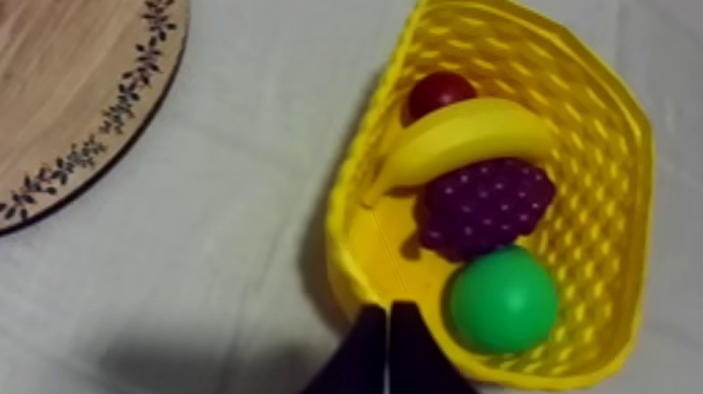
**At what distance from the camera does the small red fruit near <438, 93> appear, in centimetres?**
34.0

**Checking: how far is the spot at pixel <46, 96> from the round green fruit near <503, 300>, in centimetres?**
31.3

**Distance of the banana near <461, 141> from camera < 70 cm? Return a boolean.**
true

